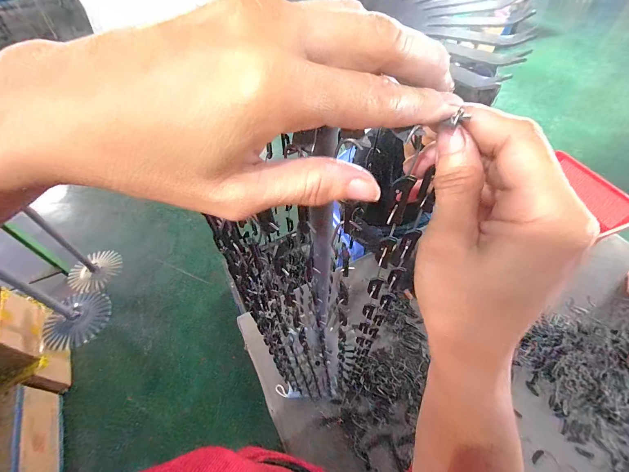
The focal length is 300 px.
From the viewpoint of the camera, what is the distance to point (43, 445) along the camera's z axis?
45.30 inches

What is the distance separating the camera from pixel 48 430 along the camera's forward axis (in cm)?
118.2

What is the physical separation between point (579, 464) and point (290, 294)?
72.4 centimetres

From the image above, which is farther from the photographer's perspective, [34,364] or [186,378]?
[186,378]

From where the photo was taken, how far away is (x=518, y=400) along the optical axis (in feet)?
2.354

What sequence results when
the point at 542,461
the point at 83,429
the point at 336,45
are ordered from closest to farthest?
the point at 336,45 → the point at 542,461 → the point at 83,429

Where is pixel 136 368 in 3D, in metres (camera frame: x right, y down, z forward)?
(-0.882, 0.659, 1.465)

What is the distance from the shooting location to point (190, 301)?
1633 mm

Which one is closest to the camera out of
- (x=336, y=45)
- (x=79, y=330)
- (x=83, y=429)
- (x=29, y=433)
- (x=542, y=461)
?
(x=336, y=45)

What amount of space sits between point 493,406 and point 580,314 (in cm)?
95.0

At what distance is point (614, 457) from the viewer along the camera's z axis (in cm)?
65.5

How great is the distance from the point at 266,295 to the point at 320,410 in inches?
11.80

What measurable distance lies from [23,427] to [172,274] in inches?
33.32

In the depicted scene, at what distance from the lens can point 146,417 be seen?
1381mm

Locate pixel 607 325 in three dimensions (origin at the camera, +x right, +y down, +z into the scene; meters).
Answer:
(0.800, 0.244, 0.808)

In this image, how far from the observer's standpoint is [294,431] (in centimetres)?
67.4

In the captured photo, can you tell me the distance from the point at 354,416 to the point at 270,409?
200 millimetres

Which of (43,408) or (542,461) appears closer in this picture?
(542,461)

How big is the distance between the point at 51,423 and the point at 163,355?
45.9 centimetres

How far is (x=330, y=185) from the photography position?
0.366 feet

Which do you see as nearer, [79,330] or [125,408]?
[79,330]

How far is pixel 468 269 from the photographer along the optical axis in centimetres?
11.6

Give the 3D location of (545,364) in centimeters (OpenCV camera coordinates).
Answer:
(58.1, 32.4, 74.4)
